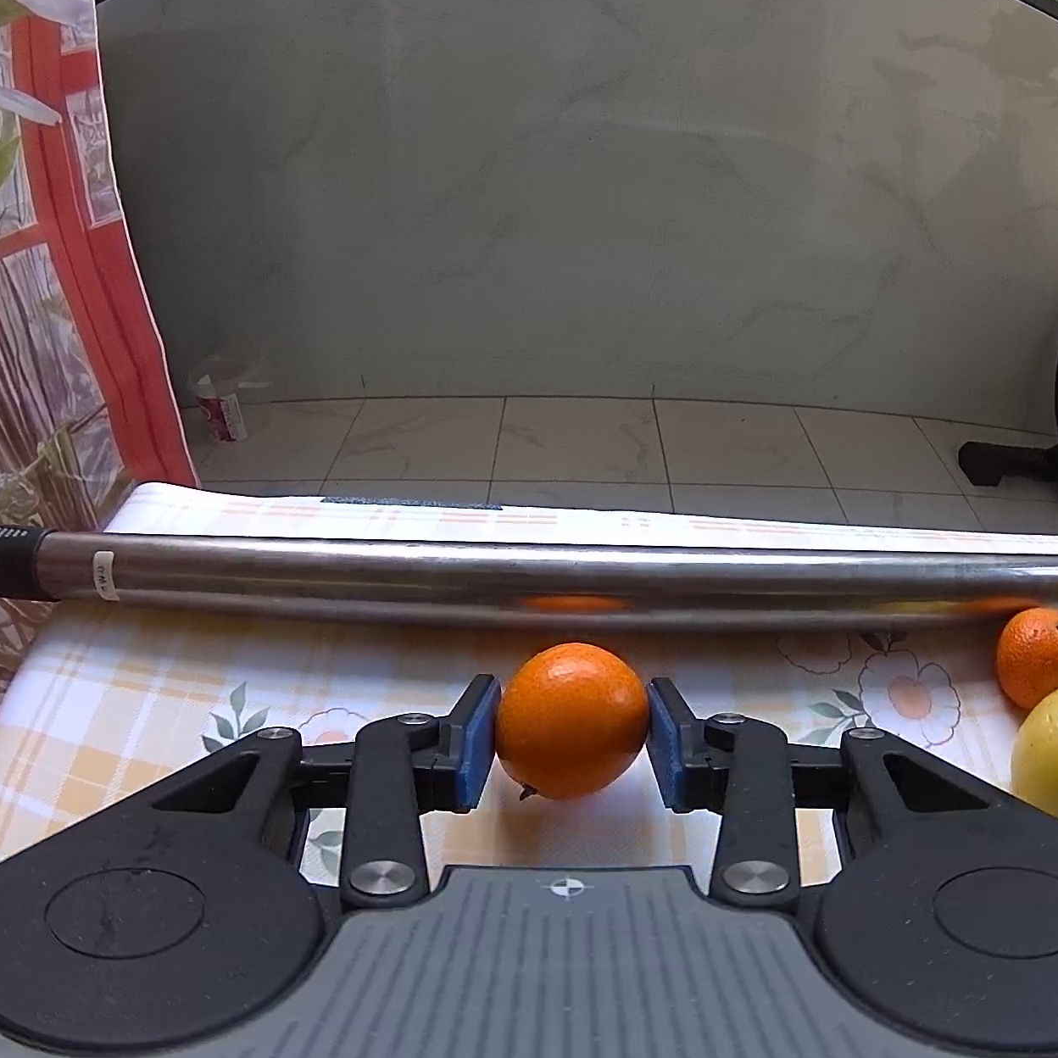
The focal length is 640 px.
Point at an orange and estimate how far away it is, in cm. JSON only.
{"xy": [573, 721], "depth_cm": 12.2}
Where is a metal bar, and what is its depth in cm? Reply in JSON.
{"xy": [581, 575], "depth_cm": 19.2}
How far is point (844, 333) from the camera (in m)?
1.142
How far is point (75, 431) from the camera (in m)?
0.461
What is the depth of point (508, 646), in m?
0.197
